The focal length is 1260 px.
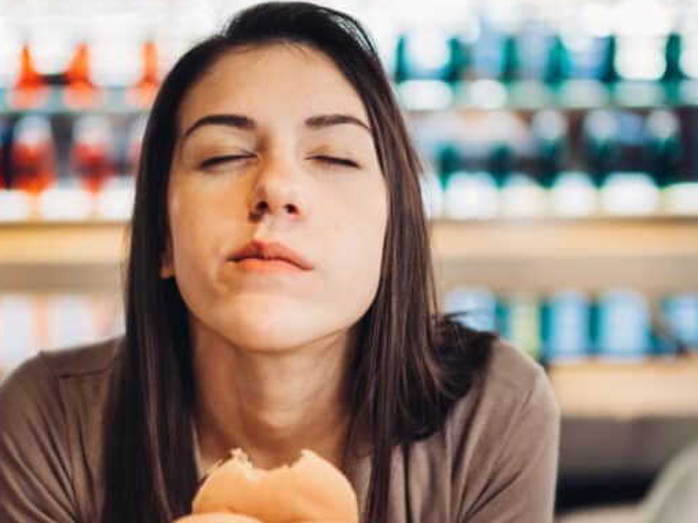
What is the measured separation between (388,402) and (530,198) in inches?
144

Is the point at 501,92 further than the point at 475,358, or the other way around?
the point at 501,92

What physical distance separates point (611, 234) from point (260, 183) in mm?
3872

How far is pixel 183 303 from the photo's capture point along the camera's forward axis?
1181 millimetres

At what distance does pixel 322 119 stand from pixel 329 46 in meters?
0.08

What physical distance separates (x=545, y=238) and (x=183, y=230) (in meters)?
3.77

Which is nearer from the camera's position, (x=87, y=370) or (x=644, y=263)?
(x=87, y=370)

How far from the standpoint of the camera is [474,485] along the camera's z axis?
44.3 inches

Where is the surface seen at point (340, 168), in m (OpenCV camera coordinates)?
(-0.01, -0.08, 1.05)

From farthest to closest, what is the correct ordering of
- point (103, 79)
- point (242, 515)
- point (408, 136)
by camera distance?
point (103, 79), point (408, 136), point (242, 515)

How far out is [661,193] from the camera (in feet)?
15.7

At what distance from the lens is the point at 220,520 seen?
2.69 ft

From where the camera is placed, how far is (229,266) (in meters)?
0.98

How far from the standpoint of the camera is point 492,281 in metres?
4.63

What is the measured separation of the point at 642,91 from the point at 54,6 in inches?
84.8

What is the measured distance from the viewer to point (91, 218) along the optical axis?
4659mm

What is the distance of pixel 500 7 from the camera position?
4655mm

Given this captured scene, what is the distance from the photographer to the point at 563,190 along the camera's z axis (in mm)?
4776

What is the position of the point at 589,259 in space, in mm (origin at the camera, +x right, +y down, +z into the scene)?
(864, -6, 4584)

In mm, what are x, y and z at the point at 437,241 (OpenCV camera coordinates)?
(317, -71, 4581)

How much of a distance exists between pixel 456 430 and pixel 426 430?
0.03 m

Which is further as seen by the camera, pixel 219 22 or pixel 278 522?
pixel 219 22

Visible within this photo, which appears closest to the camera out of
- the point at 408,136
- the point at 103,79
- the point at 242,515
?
the point at 242,515
